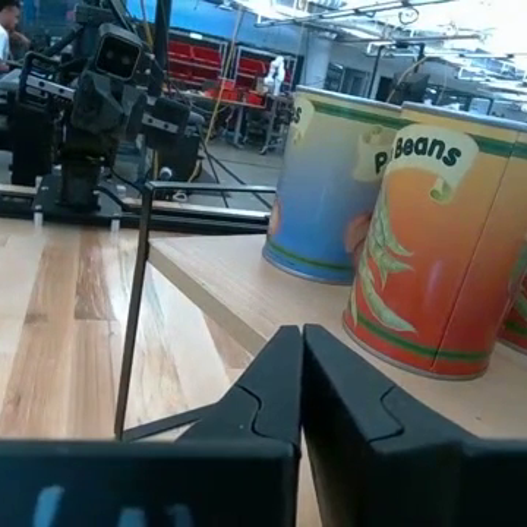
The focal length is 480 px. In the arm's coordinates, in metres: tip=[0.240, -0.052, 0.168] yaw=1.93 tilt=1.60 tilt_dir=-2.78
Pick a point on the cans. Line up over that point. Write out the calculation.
Cans: pixel (454, 240)
Going straight down, the gripper lands: below the image
Error right in the image ≈ 0.058 m
Error up in the image ≈ 0.067 m
Image right, in the arm's axes = (cos(yaw), sin(yaw)) = (cos(1.93), sin(1.93)) = (-0.352, 0.936)
Image up, in the arm's axes = (-sin(yaw), cos(yaw)) = (-0.936, -0.352)
Move = error right * image right + error up * image up = 0.058 * (-0.352, 0.936) + 0.067 * (-0.936, -0.352) = (-0.083, 0.031) m
Target = tip + move = (0.240, -0.052) + (-0.083, 0.031) = (0.157, -0.021) m
Length of the move = sqrt((-0.083)^2 + 0.031^2) = 0.089 m
Lined up before the move (within 0.02 m)? 0.089 >= 0.02, so no
